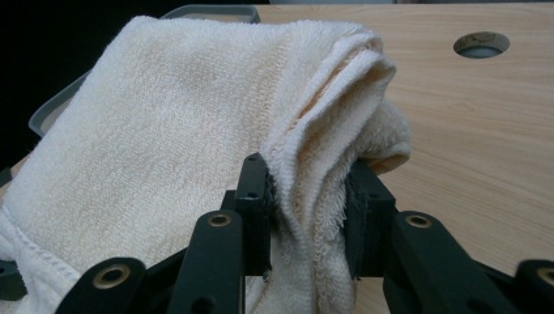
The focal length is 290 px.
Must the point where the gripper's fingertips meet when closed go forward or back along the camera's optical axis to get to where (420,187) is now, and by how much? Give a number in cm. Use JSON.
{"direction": "forward", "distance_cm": 11.2}

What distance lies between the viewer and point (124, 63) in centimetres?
11.9

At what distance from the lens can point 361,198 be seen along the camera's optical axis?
0.238 feet

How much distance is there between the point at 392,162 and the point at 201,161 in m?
0.06

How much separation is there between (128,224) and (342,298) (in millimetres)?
73

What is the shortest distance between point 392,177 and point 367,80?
0.18 m

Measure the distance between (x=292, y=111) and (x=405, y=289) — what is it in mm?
52

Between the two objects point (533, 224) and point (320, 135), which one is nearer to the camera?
point (320, 135)

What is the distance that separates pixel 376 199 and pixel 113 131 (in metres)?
0.10

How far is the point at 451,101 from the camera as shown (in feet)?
0.88

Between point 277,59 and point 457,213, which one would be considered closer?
point 277,59

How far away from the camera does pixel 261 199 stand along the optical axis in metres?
0.07

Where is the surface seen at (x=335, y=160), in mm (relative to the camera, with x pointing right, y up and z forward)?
(16, -1, 78)

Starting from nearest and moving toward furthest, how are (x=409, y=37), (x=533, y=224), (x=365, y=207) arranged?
(x=365, y=207)
(x=533, y=224)
(x=409, y=37)

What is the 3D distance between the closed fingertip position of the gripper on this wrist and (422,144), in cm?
18.3

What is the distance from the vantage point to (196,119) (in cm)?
10.0

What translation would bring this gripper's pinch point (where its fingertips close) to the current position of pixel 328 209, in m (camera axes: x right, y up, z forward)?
(0.006, -0.008, -0.032)

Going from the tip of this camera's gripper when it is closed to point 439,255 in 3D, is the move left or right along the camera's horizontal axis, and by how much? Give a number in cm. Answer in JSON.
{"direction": "right", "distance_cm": 2.3}

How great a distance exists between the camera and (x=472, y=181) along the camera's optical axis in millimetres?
215

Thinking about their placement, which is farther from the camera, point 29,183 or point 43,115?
point 43,115

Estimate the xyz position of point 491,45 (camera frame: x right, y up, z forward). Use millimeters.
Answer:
(229, 118, 299)

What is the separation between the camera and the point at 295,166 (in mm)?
79

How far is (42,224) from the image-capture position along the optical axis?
0.362 ft

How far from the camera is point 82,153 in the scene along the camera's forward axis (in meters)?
0.11

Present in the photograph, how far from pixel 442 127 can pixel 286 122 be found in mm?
227

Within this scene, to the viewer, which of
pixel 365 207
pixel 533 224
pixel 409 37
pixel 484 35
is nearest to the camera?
pixel 365 207

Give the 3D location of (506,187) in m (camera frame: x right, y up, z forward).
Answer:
(0.167, -0.023, 0.204)
